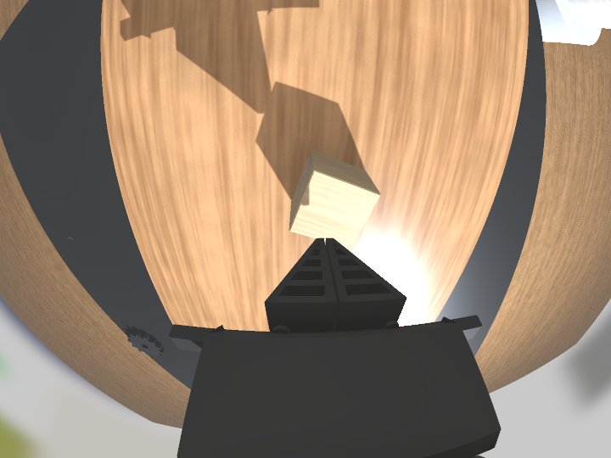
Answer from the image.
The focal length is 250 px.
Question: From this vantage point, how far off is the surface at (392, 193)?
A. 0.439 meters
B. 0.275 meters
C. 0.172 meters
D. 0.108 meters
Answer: C

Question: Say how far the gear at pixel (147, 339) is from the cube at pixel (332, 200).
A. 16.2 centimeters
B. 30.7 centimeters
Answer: B

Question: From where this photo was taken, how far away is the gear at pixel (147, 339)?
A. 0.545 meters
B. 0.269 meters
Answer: B

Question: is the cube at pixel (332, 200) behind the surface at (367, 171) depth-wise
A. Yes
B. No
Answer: B

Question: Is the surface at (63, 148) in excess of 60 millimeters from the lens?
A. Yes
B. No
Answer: A

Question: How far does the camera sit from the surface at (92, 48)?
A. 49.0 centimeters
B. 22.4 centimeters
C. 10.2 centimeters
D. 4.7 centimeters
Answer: C

